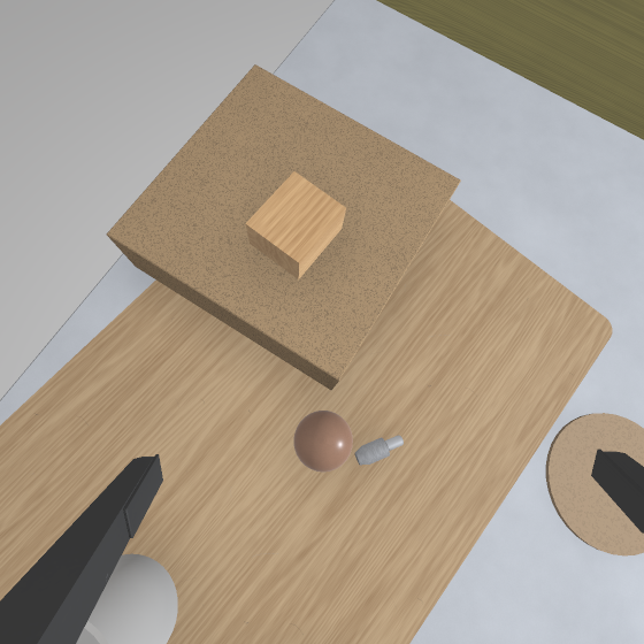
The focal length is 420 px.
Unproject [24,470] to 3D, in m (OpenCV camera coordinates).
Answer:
(-0.216, 0.108, 0.306)

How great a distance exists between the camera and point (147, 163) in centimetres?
130.5

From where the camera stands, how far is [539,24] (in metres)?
0.471

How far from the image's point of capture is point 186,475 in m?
0.312

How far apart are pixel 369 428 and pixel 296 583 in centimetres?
12.0

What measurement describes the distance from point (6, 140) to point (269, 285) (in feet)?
4.818

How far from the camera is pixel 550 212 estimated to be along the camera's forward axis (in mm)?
395

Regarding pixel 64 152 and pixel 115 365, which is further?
pixel 64 152

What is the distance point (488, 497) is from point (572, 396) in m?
0.111

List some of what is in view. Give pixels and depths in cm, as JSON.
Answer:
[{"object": "block", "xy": [296, 224], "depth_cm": 27.5}, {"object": "ball", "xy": [323, 441], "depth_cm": 28.4}, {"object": "plug", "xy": [377, 450], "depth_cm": 31.2}, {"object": "coaster", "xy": [581, 489], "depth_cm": 32.5}, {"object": "box", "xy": [239, 177], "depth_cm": 31.5}]

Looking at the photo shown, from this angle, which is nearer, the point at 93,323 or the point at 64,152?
the point at 93,323

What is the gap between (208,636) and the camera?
286 millimetres

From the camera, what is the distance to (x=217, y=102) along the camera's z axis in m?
1.383

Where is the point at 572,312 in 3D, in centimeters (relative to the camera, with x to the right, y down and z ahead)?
(21.9, -0.9, 36.9)

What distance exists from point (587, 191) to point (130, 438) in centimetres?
46.0

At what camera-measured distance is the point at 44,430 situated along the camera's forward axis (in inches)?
12.35

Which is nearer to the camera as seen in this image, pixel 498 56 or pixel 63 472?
pixel 63 472

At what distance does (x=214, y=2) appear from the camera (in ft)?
4.909
